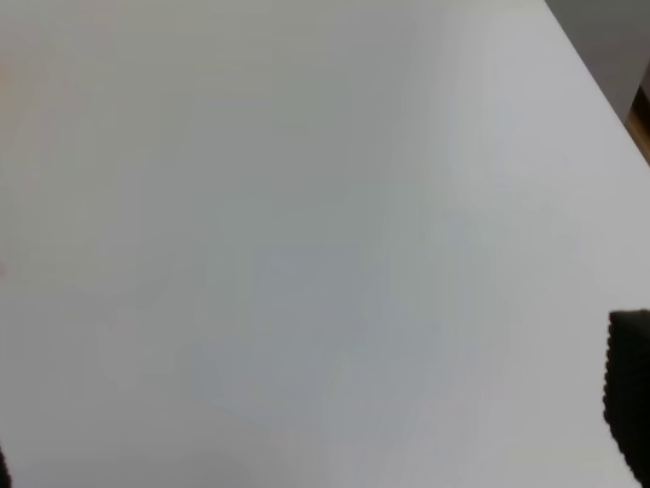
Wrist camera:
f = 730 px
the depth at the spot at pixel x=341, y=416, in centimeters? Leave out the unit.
37.5
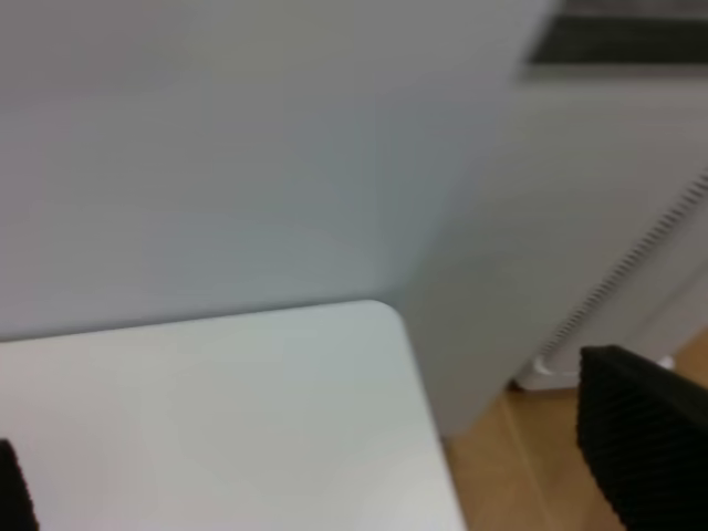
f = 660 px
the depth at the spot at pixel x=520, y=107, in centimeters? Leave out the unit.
44.0
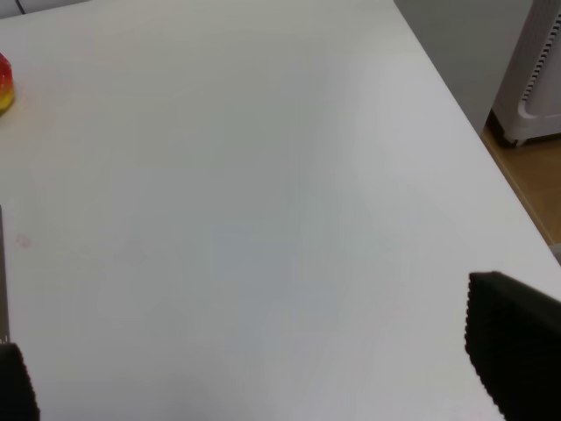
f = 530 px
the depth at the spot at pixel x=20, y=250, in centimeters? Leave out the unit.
43.6
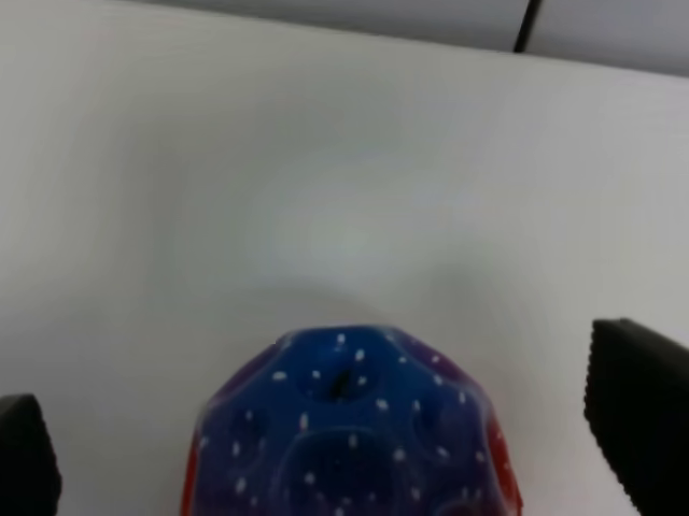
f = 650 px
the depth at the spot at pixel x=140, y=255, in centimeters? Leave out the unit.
19.5
